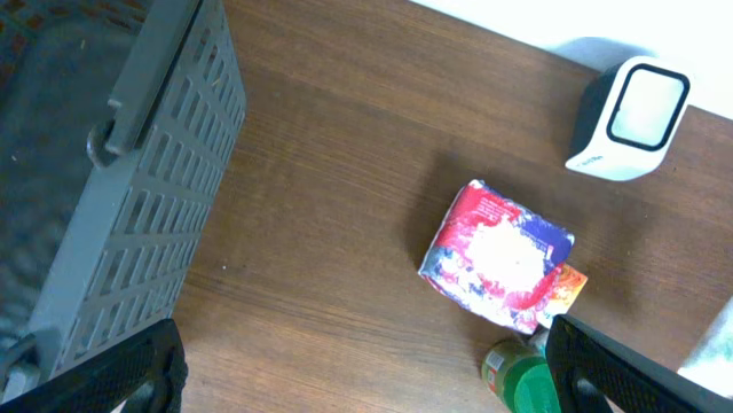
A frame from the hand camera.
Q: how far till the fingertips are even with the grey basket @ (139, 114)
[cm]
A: 9.8
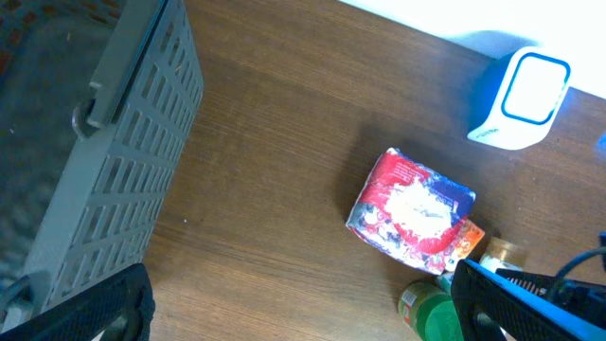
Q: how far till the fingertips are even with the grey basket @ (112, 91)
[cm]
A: 10.9
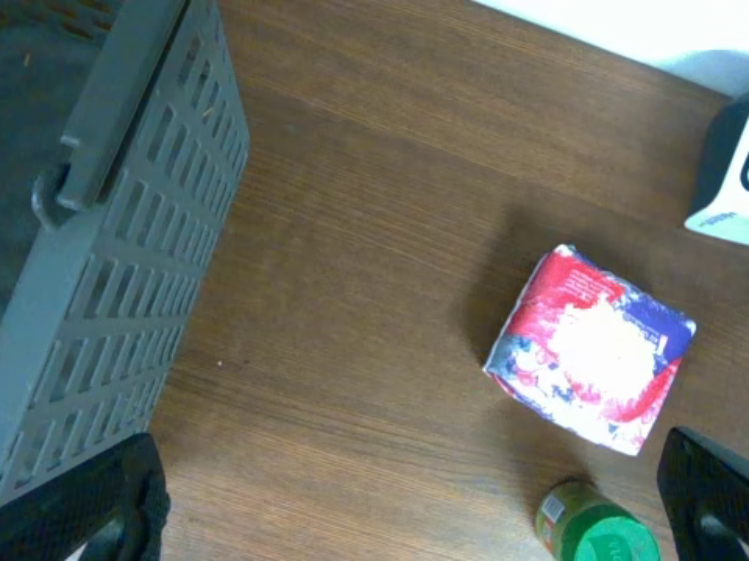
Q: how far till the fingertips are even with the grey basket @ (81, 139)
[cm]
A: 10.0
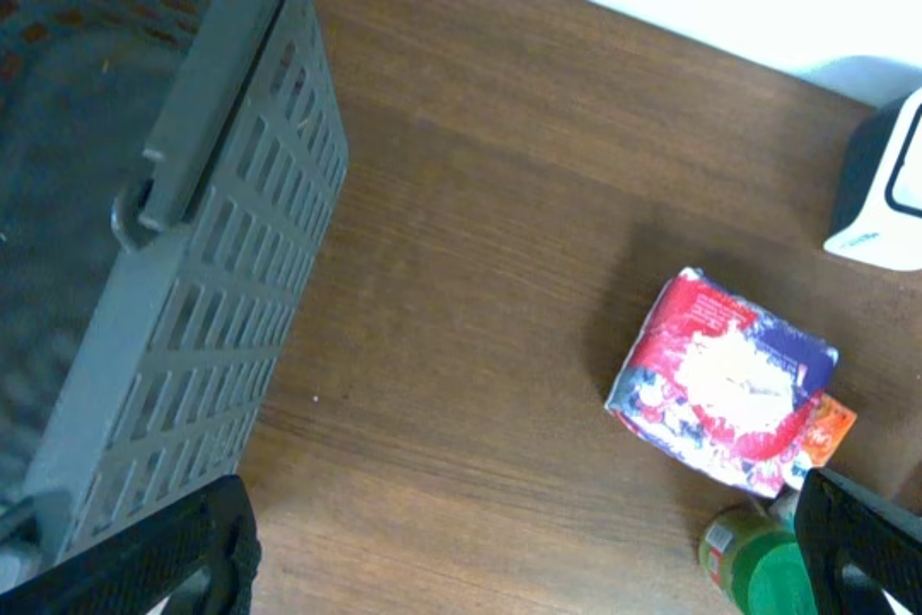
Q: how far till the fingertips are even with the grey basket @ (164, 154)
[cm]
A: 11.0
